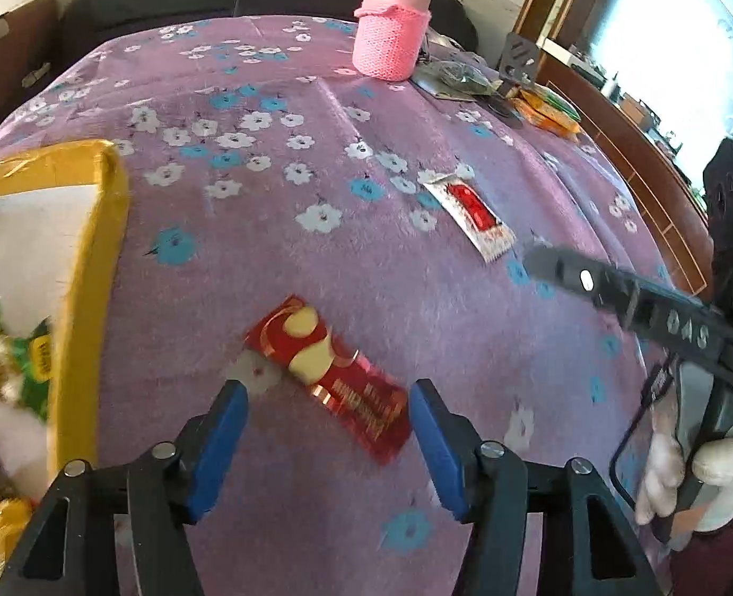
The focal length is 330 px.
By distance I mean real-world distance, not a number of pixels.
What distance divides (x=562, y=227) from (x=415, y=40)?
0.260 metres

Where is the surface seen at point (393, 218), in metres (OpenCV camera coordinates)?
(0.018, -0.050, 0.203)

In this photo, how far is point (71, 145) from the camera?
0.384ft

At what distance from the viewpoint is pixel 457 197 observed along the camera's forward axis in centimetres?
23.2

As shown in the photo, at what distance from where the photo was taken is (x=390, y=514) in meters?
0.119

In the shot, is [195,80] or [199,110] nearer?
[199,110]

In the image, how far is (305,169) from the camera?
0.205 metres

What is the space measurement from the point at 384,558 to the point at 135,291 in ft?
0.566

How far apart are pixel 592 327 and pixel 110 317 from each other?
0.318 m

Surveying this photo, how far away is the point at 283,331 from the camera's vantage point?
0.140 m

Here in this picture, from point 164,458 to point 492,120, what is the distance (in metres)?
0.432

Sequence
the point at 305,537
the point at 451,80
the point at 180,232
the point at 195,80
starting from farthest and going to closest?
1. the point at 451,80
2. the point at 195,80
3. the point at 180,232
4. the point at 305,537

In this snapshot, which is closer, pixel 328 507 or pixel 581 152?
pixel 328 507

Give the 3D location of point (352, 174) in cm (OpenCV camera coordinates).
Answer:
(-0.8, -8.5, 21.4)

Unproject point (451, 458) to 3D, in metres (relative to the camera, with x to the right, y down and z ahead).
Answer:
(0.023, 0.042, 0.077)

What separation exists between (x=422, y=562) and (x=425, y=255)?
16.8 centimetres

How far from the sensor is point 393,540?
112 mm

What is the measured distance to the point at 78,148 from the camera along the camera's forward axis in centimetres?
12.0

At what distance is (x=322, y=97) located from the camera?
252mm

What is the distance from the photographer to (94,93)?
0.204 metres

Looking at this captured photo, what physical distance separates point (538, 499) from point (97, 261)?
18.5 cm

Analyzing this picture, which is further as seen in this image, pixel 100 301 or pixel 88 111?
pixel 88 111

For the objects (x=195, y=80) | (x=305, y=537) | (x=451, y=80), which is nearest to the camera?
(x=305, y=537)
